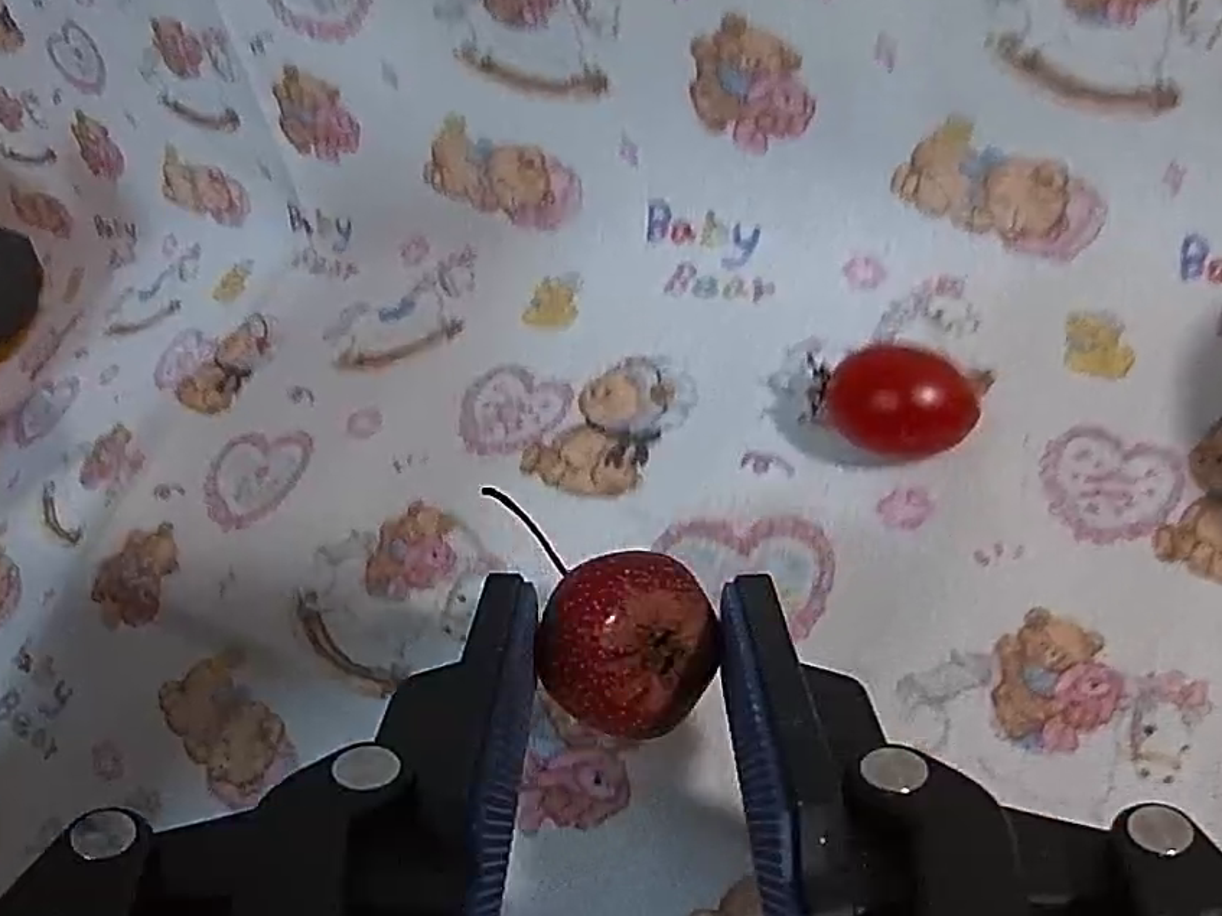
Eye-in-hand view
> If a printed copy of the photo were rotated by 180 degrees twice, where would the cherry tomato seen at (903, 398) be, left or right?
Right
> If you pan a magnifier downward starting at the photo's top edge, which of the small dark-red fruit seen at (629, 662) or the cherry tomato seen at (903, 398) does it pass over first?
The cherry tomato
